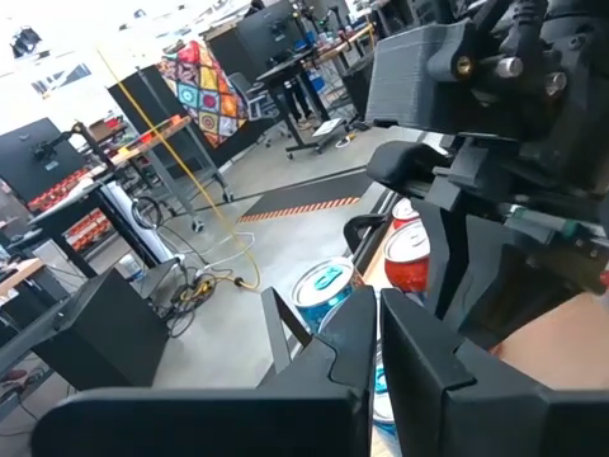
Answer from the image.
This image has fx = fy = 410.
Prompt: What is the direct line distance between the point at (420, 293) and the point at (52, 133), in meters? A rough figure will do.
Response: I get 3.3 metres.

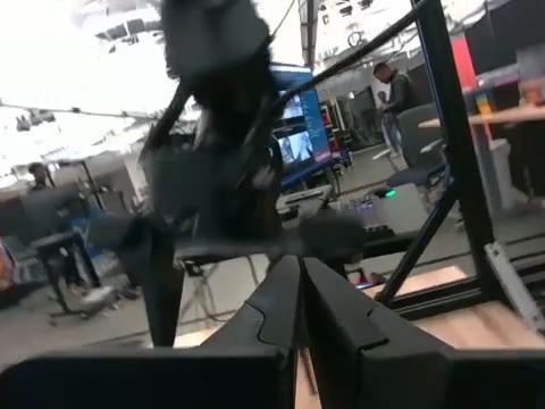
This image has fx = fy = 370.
Prompt: What is the direct line distance between the point at (544, 71) and the point at (514, 92), in meters? A rough figure will do.
Response: I get 0.2 metres.

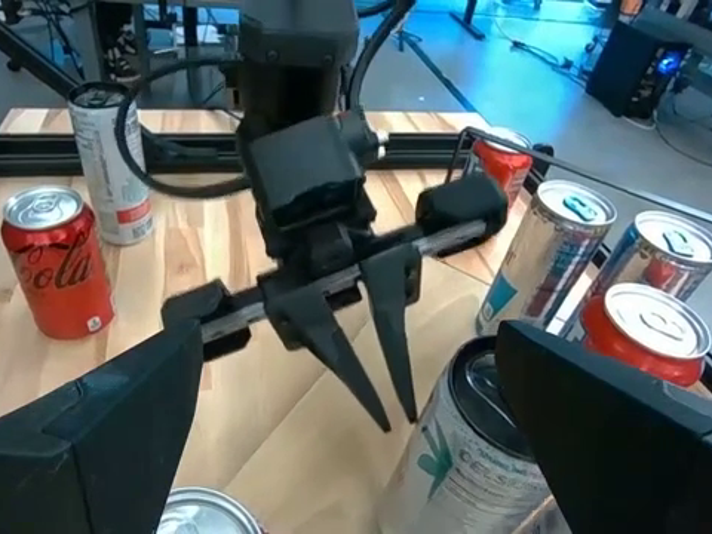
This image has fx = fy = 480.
Prompt: What is the direct line distance between the point at (364, 429) and the point at (111, 284), in meters? A rough figure will do.
Response: I get 0.3 metres.

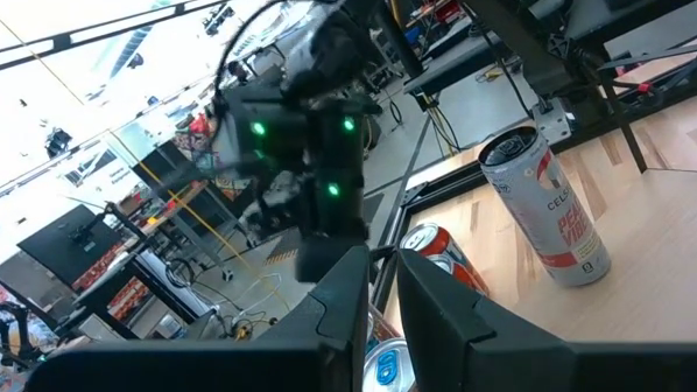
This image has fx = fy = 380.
Prompt: What is the direct line distance between the point at (8, 197) and the point at (677, 251), in meters? A rough figure will do.
Response: I get 4.6 metres.

